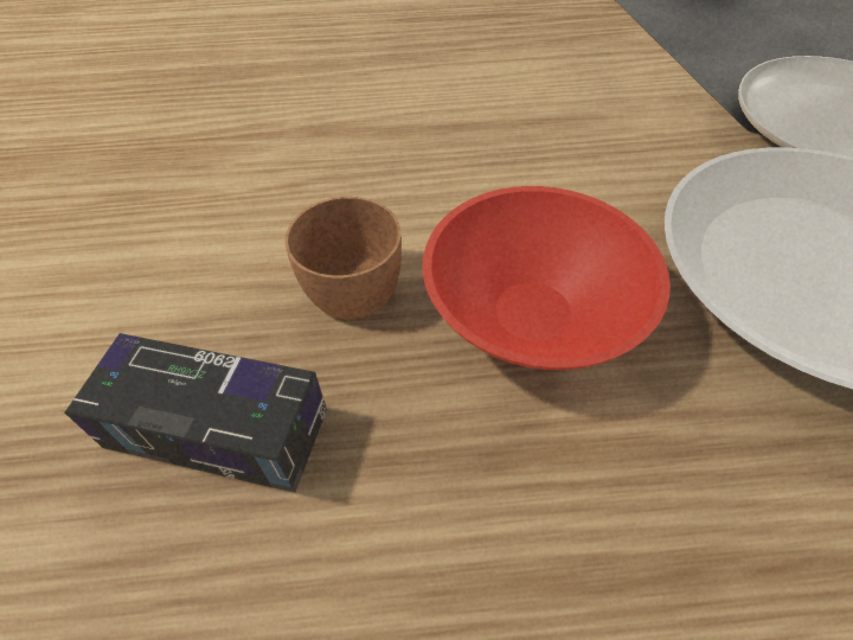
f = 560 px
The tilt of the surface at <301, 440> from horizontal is 90 degrees.
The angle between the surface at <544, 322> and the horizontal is 0 degrees.
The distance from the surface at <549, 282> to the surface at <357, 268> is 4.7 in.
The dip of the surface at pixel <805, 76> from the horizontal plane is 21 degrees.
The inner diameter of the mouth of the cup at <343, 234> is 2.4 in.
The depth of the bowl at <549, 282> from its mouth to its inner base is 1.6 in.
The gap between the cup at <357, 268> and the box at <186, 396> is 2.1 in.
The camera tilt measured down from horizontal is 53 degrees.
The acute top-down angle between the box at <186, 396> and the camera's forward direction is 76 degrees.
